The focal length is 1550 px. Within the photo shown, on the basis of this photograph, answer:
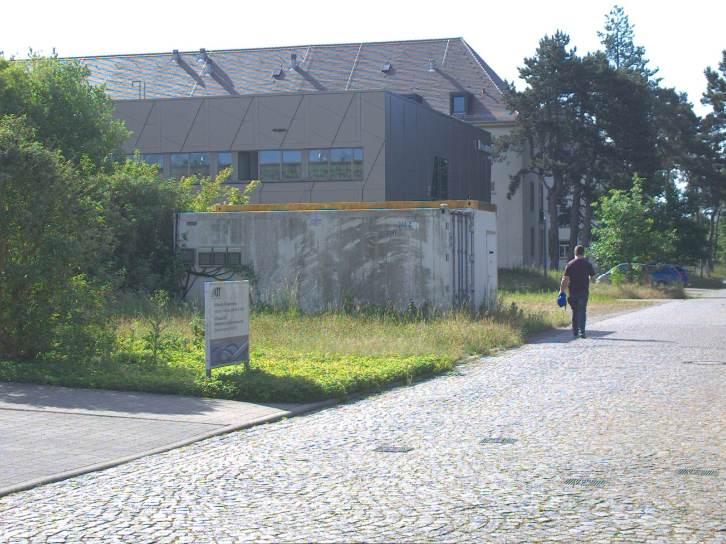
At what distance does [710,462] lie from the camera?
1186cm

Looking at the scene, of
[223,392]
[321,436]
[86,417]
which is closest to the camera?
[321,436]

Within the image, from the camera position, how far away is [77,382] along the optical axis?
57.0 feet

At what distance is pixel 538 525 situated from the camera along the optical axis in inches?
350

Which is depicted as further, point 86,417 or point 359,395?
point 359,395

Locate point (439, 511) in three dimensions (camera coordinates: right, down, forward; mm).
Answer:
(461, 1431, 9371)

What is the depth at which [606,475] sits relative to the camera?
10.9 m

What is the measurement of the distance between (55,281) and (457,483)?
10794mm

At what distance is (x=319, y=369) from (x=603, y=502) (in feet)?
30.1

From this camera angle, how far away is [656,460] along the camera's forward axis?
38.9 feet

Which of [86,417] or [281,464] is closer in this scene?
[281,464]

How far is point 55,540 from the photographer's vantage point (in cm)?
827

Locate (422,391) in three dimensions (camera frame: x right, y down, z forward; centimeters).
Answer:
(72, 143, 1868)

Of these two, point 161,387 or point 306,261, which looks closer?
point 161,387

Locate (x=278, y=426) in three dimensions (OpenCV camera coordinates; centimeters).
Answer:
(-79, 144, 1453)

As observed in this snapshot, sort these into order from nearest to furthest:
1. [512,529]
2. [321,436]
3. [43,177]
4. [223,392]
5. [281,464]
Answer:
[512,529] → [281,464] → [321,436] → [223,392] → [43,177]

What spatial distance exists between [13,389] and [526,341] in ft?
44.0

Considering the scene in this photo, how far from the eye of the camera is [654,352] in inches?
1005

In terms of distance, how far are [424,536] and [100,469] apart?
3.59 metres

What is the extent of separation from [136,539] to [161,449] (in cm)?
426

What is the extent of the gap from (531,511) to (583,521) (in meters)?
0.34

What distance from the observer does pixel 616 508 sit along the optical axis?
9.44 meters

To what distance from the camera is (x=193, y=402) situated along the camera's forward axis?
16.0 metres
